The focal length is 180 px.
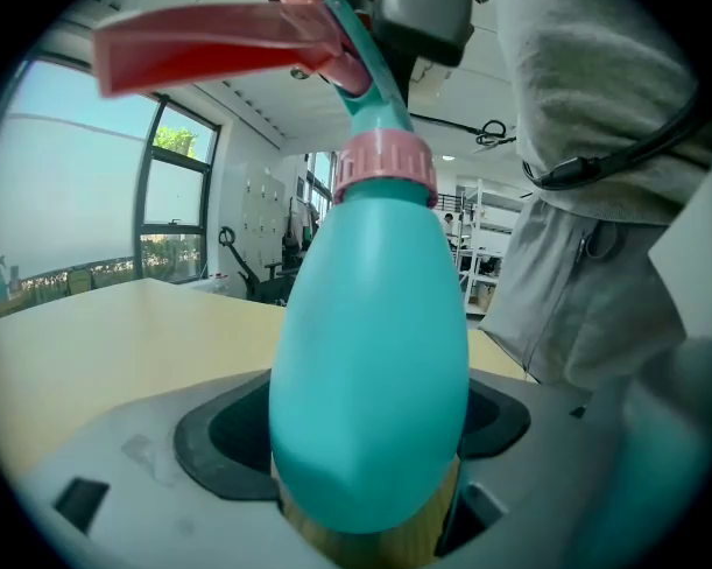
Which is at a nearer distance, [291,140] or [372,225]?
[372,225]

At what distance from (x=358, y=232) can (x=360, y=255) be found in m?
0.011

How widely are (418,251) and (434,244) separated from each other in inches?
0.40

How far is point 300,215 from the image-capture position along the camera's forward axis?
3420 millimetres

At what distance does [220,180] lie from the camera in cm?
182.0

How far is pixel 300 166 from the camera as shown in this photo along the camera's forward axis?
12.084 ft

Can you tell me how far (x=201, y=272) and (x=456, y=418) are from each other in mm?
3085

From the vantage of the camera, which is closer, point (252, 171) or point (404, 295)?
point (404, 295)

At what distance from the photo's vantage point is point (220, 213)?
192.2 cm

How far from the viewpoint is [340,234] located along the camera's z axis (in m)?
0.078

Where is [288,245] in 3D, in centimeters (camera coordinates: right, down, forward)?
(-134.3, -77.7, 332.8)

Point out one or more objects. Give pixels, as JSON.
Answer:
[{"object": "teal spray bottle", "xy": [372, 371]}]

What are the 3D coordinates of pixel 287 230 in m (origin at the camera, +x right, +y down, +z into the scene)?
(-1.400, -1.105, 3.366)

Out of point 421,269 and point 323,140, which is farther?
point 323,140

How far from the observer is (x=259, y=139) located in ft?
7.373

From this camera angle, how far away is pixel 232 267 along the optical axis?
2063mm

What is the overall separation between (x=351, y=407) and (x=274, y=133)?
3.966 metres

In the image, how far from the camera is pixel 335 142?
2603 mm
